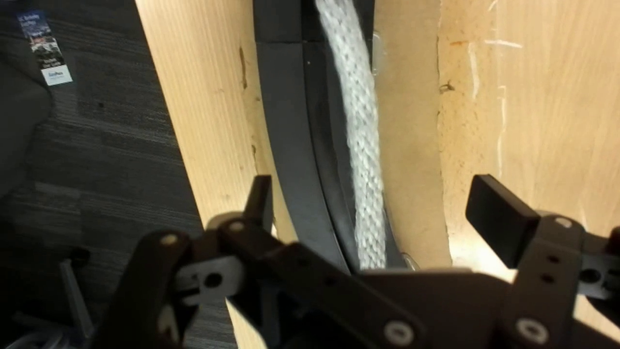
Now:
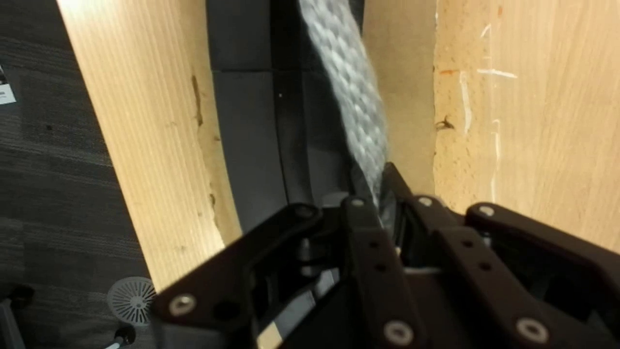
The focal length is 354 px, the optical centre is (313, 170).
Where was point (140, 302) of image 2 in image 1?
hidden
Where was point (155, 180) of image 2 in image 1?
[206, 138]
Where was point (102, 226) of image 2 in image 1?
[148, 196]
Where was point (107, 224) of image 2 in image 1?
[152, 195]
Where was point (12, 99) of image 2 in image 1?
[69, 78]
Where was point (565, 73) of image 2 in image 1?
[569, 43]
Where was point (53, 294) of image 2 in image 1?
[106, 256]
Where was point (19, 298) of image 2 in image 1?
[77, 259]
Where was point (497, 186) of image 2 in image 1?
[503, 147]
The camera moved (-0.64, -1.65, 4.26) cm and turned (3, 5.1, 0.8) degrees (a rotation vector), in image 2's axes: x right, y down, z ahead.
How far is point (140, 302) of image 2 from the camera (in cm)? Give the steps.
Match in image 1: hidden, so can't triangulate
Estimated depth ≈ 135.9 cm
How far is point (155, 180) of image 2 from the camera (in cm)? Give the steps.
Match in image 1: (206, 138)
Lens distortion: small
Corrected for the turn = (206, 138) rotated by (-3, -5.1, -0.8) degrees = (171, 158)
Shift in y = 158 - 180 = -22 px
Pixels from centre = 158 - 170 = -12 px
Depth = (focal length * move down - pixels from centre * move ahead) / shift = (354 * (-1.65) - (-12) * 4.26) / (-22) = (-584.1 - (-51.12)) / (-22) = -532.98 / (-22) = 24.2 cm
